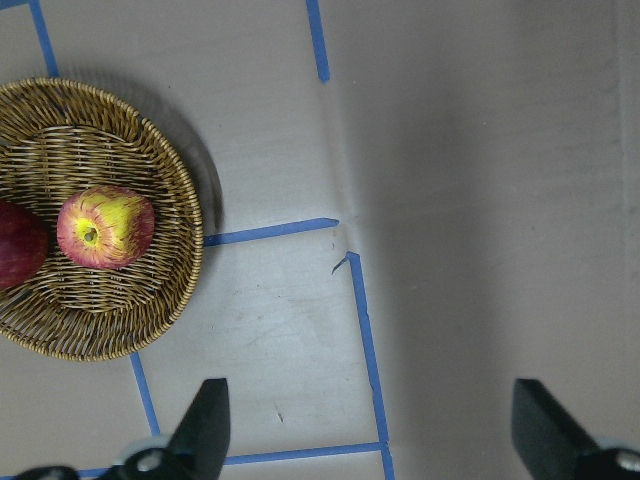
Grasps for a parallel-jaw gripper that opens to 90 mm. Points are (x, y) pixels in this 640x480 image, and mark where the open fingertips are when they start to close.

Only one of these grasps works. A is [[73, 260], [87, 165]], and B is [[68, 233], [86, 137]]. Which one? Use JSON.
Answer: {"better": "A", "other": "slips"}

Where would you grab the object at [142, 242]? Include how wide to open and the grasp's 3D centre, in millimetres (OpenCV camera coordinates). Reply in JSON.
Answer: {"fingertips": [[101, 176], [118, 272]], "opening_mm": 82, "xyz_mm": [-184, -12, 393]}

